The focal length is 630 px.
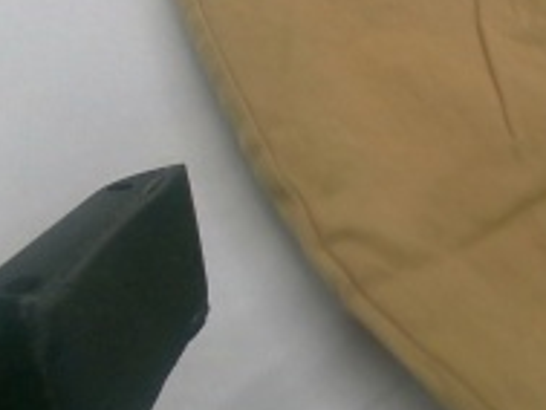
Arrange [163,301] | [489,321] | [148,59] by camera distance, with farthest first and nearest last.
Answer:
[148,59] > [489,321] > [163,301]

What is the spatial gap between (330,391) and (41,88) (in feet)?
0.376

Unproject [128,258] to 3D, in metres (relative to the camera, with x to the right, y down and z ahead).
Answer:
(-0.018, 0.007, 0.084)

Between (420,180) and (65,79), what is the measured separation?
0.335 feet

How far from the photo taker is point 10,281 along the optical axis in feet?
0.239

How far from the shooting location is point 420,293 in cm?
15.7

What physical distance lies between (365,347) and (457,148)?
6.6cm

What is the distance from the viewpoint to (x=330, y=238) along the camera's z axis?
0.164 meters

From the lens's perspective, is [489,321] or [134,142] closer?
[489,321]

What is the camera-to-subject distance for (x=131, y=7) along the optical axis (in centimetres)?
20.6

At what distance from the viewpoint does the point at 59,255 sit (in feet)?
0.255

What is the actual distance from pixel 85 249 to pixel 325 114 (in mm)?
118

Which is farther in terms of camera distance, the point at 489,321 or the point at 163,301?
the point at 489,321

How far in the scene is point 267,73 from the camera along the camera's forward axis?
0.633 ft

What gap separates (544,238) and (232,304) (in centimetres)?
8.6

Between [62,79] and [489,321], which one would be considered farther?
[62,79]

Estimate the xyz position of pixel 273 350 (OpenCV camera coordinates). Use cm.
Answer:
(0.0, 3.5, 15.1)

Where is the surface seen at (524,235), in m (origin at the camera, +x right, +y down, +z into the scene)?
(0.069, 0.008, 0.164)

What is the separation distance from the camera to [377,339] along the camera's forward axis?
15.2 centimetres

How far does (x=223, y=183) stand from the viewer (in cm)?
17.5

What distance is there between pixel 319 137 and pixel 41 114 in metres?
0.074

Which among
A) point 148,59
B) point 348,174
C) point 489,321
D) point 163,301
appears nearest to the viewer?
point 163,301

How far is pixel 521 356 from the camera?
14.7 cm
